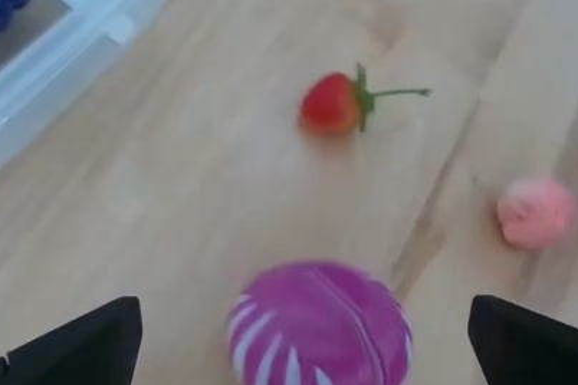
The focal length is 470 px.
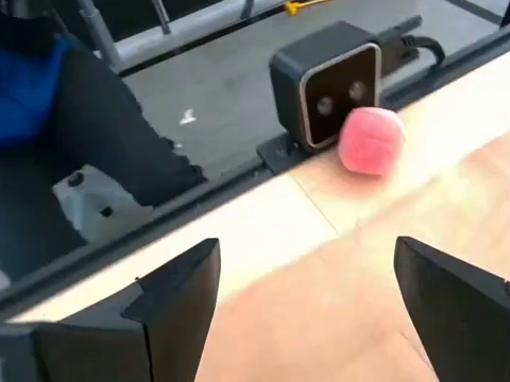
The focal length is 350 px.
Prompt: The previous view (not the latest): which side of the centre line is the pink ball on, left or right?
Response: Right.

